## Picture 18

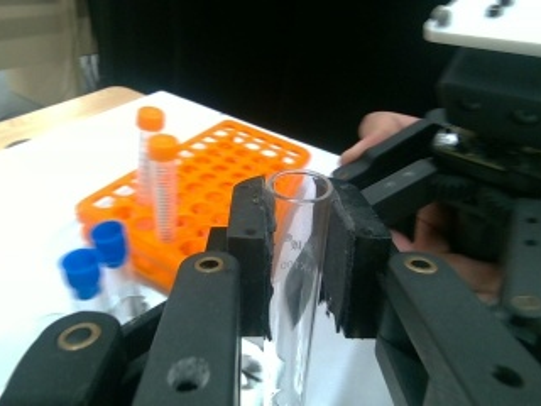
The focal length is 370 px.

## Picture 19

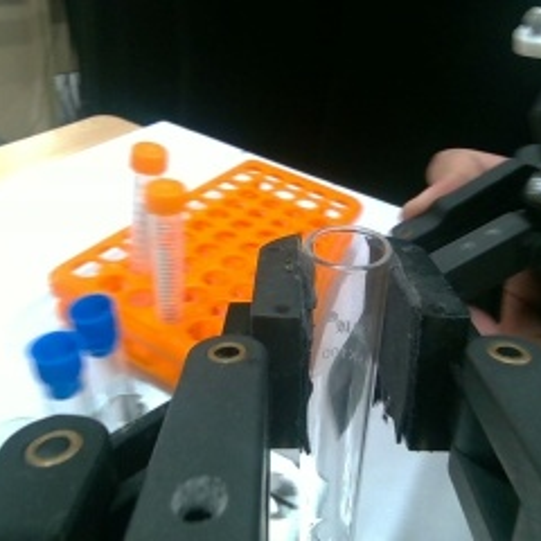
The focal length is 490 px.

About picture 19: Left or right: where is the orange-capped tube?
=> left
